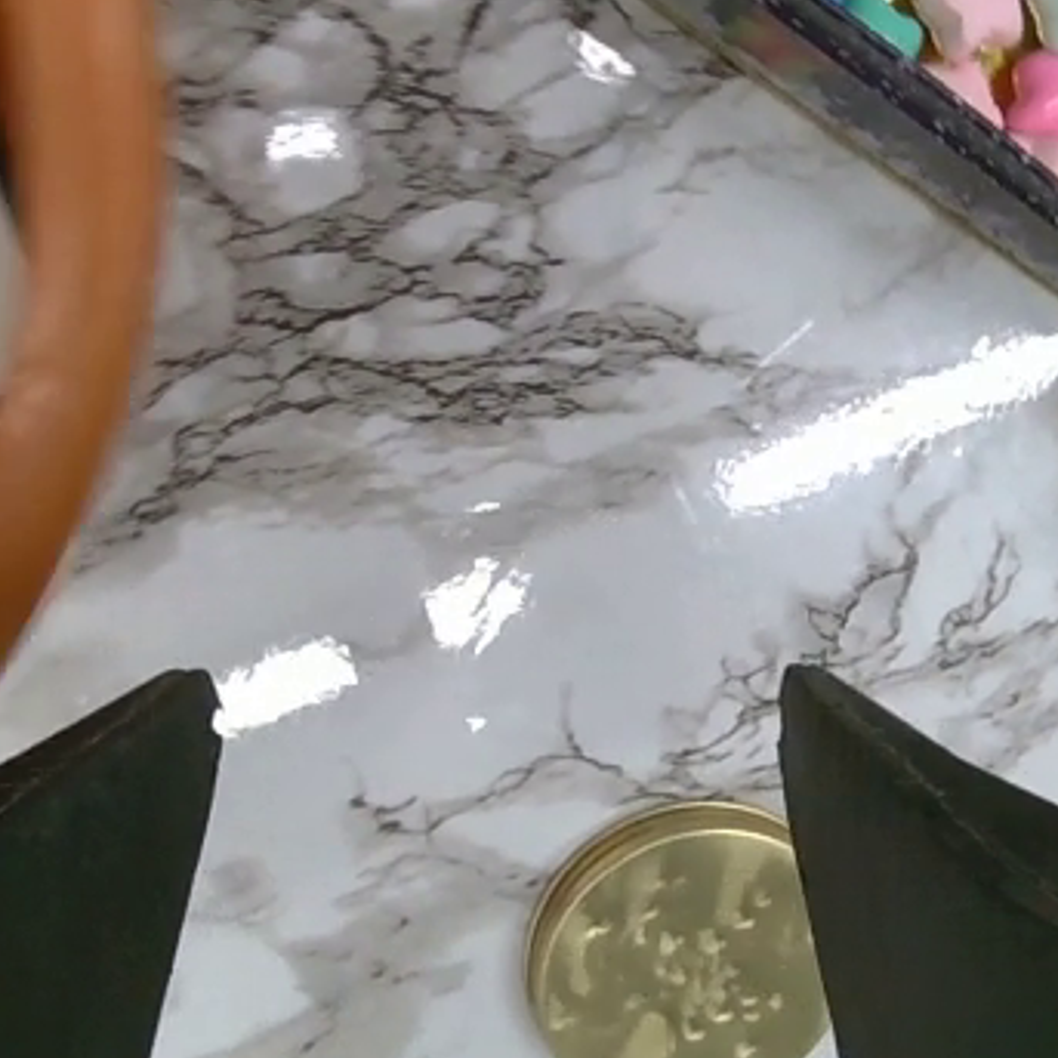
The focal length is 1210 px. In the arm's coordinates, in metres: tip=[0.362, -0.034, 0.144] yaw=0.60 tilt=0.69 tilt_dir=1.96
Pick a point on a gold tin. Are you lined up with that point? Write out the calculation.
Gold tin: at (670, 970)
Spot straight below the gripper: (407, 508)
Error right in the image ~ 0.063 m
Error up in the image ~ -0.119 m
Image right, in the arm's axes = (cos(yaw), sin(yaw)) = (cos(0.60), sin(0.60)) = (0.825, 0.565)
Image up, in the arm's axes = (-sin(yaw), cos(yaw)) = (-0.565, 0.825)
Move = error right * image right + error up * image up = 0.063 * (0.825, 0.565) + (-0.119) * (-0.565, 0.825) = (0.119, -0.063) m
Target = tip + move = (0.362, -0.034) + (0.119, -0.063) = (0.481, -0.097) m
Length of the move = sqrt(0.119**2 + (-0.063)**2) = 0.135 m
Lined up (within 0.02 m)? 0.135 >= 0.02, so no
